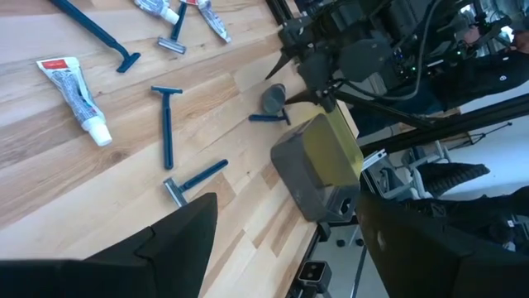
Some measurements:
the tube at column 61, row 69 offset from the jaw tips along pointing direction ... 7.5 in
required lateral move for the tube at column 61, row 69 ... Left
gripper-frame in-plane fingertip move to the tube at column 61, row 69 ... Left by 8.8 in, then up by 1.7 in
